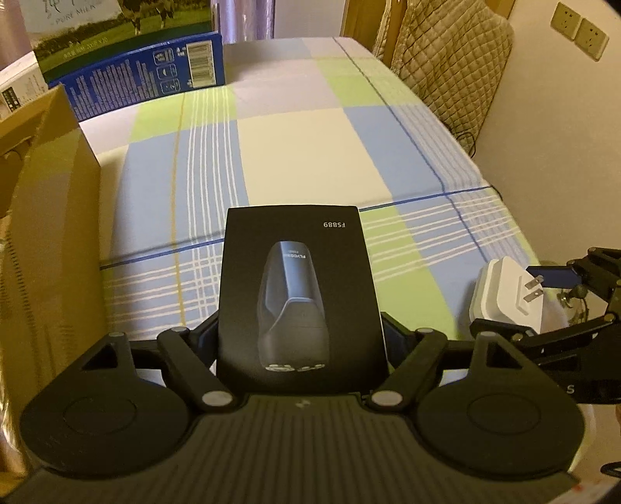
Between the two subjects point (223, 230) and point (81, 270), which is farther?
point (223, 230)

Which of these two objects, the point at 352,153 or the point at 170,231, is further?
the point at 352,153

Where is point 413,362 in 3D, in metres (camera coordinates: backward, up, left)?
(-0.075, -0.034, -0.032)

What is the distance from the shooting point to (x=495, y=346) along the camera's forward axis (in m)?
0.077

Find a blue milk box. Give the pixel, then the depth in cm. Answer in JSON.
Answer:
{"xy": [148, 78], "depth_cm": 32.1}

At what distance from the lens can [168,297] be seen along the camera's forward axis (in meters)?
0.221

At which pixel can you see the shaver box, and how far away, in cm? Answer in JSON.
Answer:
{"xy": [299, 295], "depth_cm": 13.2}

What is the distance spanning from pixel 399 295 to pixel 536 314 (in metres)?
0.122

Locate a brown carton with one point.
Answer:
(47, 217)

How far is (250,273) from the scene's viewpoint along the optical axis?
0.459 ft

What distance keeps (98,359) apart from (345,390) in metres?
0.097

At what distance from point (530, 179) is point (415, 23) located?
525 mm

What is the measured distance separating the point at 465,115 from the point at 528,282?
2.359ft

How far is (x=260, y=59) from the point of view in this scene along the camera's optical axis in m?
0.429

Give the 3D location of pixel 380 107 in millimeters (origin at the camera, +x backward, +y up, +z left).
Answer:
(-377, 201, -113)

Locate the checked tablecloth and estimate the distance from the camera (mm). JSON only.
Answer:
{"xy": [295, 155], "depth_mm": 311}

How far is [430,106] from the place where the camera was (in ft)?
2.127

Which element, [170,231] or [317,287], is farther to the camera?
[170,231]

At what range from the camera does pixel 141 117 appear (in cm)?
33.4

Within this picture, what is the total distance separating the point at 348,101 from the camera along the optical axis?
0.375m

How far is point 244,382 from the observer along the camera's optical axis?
11.2 cm
